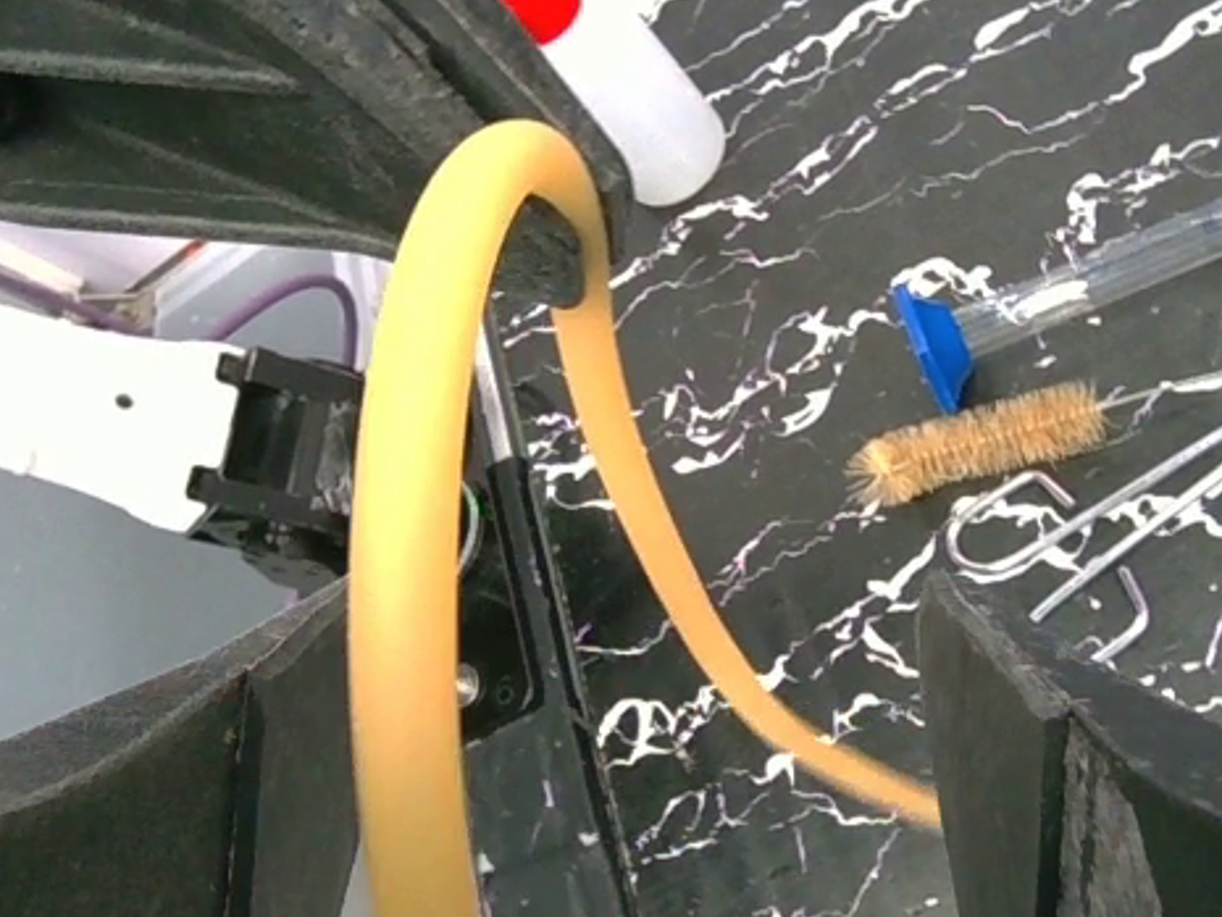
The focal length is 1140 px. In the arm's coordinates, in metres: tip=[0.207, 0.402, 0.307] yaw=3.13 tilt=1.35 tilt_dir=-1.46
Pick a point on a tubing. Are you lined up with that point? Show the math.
Tubing: at (511, 161)
Spot straight below the gripper: (1087, 840)
Gap right in the picture: about 0.020 m (measured in the arm's xy plane; from this camera angle, the point appears left of the landing spot)
Gap up in the picture: about 0.019 m
Picture right, in the arm's axes = (cos(yaw), sin(yaw)) = (cos(3.13), sin(3.13)) = (-1.000, 0.012)
Picture up, in the arm's axes = (-sin(yaw), cos(yaw)) = (-0.012, -1.000)
Move = gap right * picture right + gap up * picture up = 0.020 * (-1.000, 0.012) + 0.019 * (-0.012, -1.000) = (-0.020, -0.019) m
Target = tip + move = (0.207, 0.402) + (-0.020, -0.019) = (0.187, 0.383) m
Length of the move = sqrt((-0.020)^2 + (-0.019)^2) = 0.028 m
Lined up (within 0.02 m)? 0.028 >= 0.02, so no
